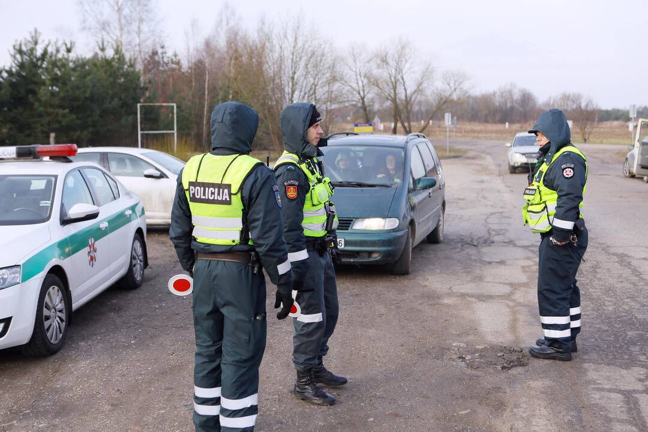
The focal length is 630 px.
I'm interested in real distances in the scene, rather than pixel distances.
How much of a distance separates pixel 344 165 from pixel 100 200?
3.24 m

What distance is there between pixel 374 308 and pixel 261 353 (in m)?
3.22

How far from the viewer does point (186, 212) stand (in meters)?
3.56

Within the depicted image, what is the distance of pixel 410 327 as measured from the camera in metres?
5.89

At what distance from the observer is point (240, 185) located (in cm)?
327

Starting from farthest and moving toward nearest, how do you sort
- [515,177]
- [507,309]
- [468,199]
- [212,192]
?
[515,177], [468,199], [507,309], [212,192]

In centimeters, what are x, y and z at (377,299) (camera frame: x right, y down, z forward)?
(58, 91, 686)

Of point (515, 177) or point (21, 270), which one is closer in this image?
point (21, 270)

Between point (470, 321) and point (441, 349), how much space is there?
0.87 m

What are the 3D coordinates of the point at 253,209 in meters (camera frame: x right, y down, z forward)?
(-0.37, -0.04, 3.29)

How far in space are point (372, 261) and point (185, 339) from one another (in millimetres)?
2681

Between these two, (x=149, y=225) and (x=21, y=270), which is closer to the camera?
(x=21, y=270)

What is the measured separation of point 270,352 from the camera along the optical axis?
5230 millimetres

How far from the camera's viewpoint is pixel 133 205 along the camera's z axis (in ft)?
24.3

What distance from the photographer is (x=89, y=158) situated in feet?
35.6

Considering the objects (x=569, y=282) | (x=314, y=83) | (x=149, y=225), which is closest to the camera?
(x=569, y=282)

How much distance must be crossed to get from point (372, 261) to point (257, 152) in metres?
25.3

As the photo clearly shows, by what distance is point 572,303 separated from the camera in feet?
17.0

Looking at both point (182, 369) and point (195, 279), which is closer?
point (195, 279)

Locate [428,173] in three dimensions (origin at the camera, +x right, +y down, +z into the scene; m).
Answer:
(1.57, -0.64, 9.45)

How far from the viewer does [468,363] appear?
4977 mm

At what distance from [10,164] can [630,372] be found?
5940 mm

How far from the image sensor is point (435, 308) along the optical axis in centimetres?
652
